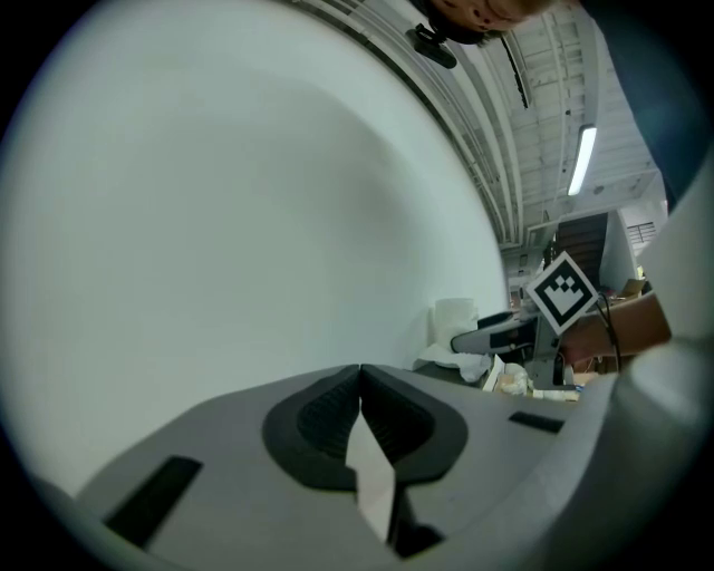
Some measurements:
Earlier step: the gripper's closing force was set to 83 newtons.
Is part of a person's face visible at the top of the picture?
Yes, part of a face can be seen at the top.
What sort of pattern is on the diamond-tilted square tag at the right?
Black and white pixel-like blocks
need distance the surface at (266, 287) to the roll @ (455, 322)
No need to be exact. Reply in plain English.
The distance from the surface at (266, 287) to the roll @ (455, 322) is 24 centimeters.
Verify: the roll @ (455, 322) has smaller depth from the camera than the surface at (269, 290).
No.
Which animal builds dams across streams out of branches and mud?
The beaver
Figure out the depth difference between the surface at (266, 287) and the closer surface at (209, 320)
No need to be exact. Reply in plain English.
Compared with the surface at (209, 320), the surface at (266, 287) is farther from the lens by 3 centimeters.
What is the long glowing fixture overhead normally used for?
It is used to light up the room.
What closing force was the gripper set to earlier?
It was set to 83 newtons.
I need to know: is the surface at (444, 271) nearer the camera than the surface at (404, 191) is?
No.
